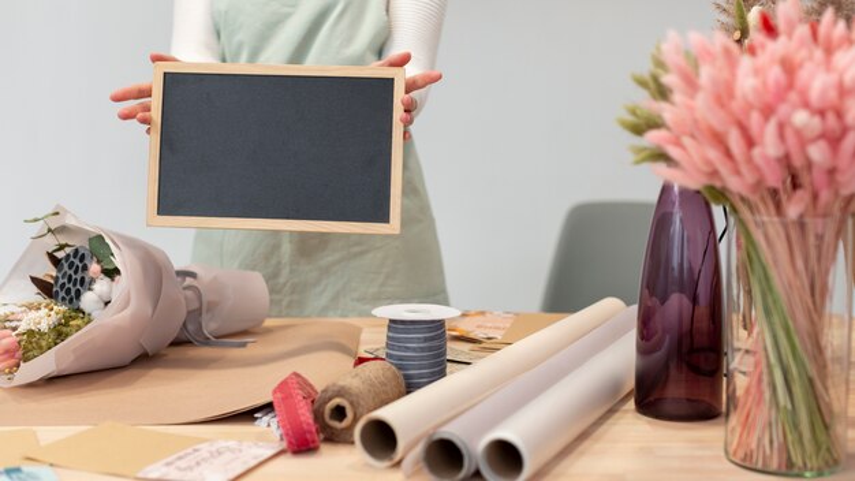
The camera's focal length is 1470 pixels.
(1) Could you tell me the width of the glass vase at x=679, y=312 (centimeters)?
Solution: Maybe 10 cm.
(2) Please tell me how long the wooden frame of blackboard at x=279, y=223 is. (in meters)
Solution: About 0.36 m, I think.
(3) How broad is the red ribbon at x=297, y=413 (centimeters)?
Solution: That'd be about 4 cm.
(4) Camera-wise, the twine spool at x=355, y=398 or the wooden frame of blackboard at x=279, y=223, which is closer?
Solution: That would be the twine spool.
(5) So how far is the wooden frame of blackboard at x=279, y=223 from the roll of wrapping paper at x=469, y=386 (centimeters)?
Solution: I get 51 cm.
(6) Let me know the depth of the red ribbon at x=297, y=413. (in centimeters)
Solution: 169 cm, roughly.
